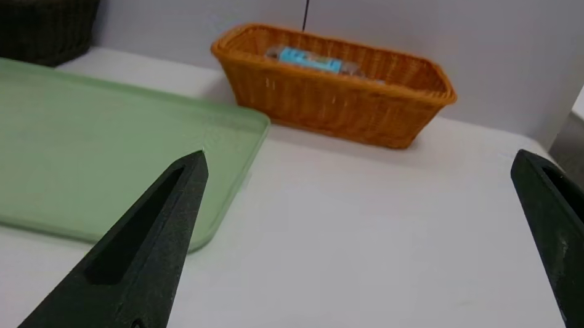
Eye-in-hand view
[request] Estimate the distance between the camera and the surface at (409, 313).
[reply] 27.1 centimeters.
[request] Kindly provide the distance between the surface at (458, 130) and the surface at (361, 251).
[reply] 35.9 centimeters.
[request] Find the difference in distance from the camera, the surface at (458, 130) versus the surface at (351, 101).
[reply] 13.6 centimeters.
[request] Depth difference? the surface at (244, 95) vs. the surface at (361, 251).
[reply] 17.6 centimeters.
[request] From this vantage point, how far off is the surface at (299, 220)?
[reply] 34.8 centimeters.
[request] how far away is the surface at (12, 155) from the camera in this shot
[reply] 37.0 centimeters.
